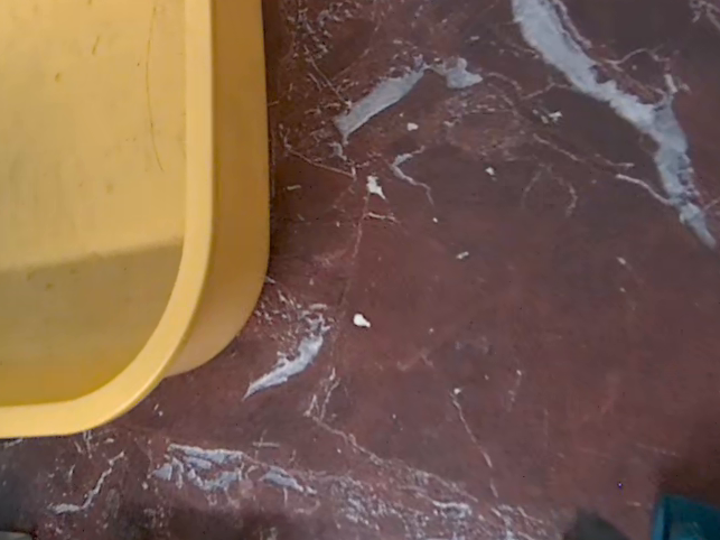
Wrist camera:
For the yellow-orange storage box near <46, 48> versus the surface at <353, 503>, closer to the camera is the surface at <353, 503>.
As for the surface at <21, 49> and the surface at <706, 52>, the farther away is the surface at <21, 49>.
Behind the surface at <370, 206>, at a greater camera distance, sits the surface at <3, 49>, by 2 in.
